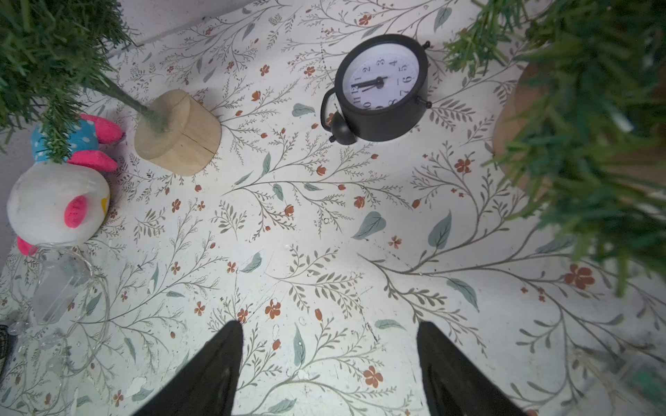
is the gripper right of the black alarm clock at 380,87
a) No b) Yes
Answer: a
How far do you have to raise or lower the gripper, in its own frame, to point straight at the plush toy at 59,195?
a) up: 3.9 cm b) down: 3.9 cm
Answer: b
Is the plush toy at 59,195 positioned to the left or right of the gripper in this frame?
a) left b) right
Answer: a
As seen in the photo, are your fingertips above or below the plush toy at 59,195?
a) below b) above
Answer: a
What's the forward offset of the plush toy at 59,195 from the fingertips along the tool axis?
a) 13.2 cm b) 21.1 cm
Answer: b
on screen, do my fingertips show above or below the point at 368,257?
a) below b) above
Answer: a
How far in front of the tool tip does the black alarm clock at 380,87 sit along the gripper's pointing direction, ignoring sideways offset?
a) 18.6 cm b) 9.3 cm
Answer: a
